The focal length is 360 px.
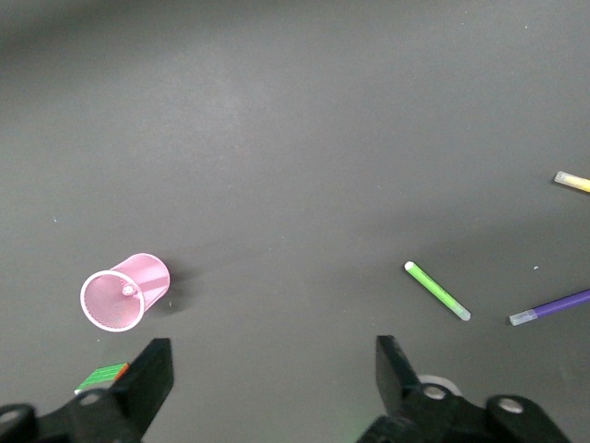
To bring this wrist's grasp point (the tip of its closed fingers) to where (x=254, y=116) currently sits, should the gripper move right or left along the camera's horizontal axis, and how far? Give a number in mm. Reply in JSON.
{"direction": "left", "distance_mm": 52}

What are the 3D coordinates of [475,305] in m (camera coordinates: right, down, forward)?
(0.279, 0.125, 0.558)

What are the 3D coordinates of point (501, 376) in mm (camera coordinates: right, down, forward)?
(333, 246, 579)

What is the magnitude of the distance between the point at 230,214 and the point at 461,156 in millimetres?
352

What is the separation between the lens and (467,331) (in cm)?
56.8

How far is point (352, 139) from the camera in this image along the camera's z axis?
1.701ft

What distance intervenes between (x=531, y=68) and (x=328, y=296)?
0.43m

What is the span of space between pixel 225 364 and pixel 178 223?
252mm

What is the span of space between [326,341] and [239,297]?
16.1cm

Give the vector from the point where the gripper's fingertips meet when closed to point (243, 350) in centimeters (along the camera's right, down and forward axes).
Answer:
(-8.1, 14.8, 43.6)

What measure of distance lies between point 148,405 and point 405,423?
9.3 cm

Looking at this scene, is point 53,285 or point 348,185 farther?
point 53,285

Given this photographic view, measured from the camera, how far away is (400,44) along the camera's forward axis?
48.8 centimetres

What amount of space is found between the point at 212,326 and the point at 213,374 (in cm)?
9.1

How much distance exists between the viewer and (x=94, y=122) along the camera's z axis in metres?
0.54

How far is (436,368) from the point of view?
585 millimetres

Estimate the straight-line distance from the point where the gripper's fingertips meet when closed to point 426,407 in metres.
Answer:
0.08

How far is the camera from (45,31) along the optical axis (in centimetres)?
51.4

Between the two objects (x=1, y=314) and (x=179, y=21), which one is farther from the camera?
(x=1, y=314)

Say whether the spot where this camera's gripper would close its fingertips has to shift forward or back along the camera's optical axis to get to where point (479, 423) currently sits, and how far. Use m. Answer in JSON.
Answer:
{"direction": "back", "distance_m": 0.065}

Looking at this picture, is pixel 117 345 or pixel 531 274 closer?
pixel 531 274

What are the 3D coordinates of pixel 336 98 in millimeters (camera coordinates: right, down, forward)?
(56, -181, 508)

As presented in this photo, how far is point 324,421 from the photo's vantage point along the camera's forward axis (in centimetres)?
61.9

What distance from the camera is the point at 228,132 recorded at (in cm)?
52.7

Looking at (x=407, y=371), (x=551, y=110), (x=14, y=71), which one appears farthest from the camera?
(x=14, y=71)

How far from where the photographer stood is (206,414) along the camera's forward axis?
2.071ft

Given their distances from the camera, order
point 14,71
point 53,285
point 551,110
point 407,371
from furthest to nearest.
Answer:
point 53,285
point 14,71
point 551,110
point 407,371
